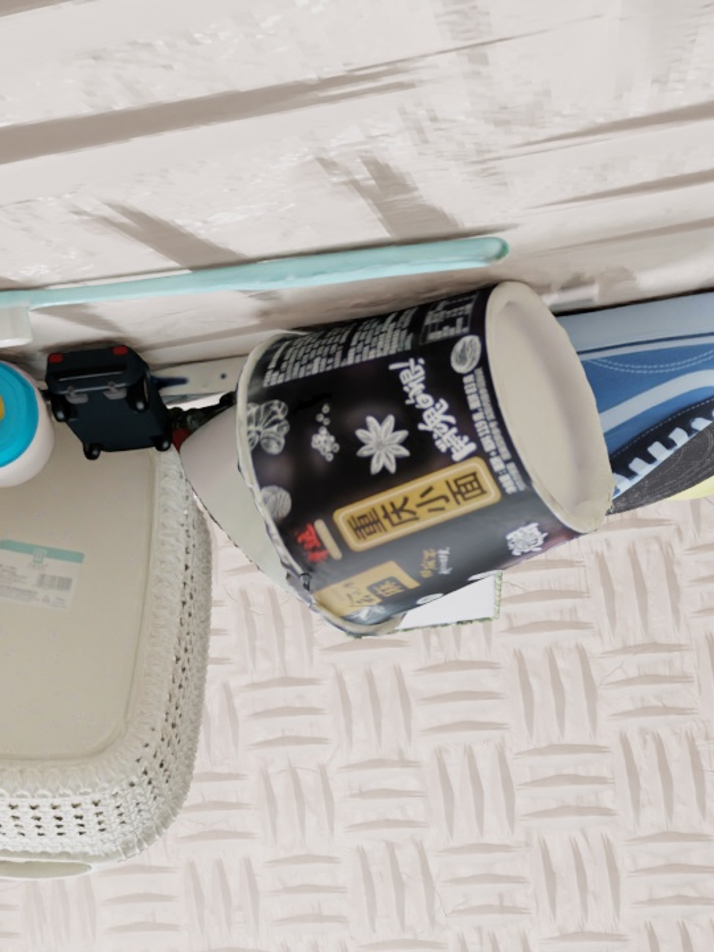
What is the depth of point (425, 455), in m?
0.446
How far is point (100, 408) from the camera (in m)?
0.533
